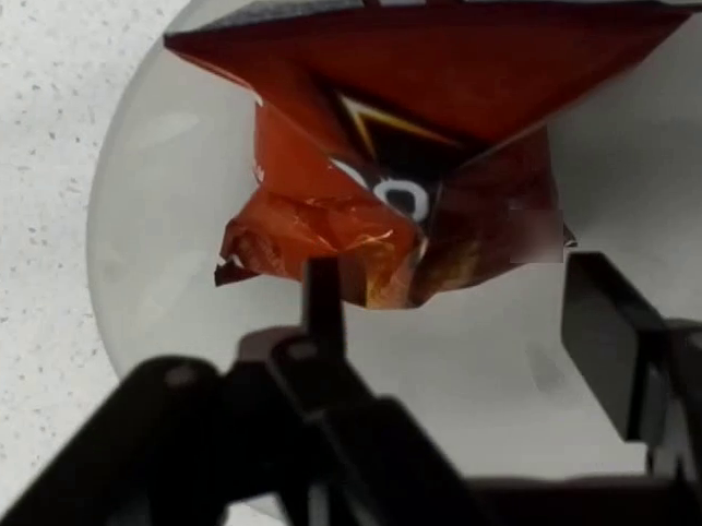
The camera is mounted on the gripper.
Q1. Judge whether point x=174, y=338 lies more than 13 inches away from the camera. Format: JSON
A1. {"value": false}

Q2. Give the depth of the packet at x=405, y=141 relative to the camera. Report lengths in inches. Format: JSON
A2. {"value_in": 6}

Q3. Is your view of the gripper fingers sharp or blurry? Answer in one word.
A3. Blurry

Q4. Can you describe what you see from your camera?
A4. A shiny red-orange snack packet sits on a pale round surface over a speckled white counter, with black gripper fingers in the foreground.

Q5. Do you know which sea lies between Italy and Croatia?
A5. The Adriatic Sea lies between Italy and Croatia.

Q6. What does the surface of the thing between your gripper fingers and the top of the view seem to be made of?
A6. It seems to be made of thin, shiny plastic or foil film.

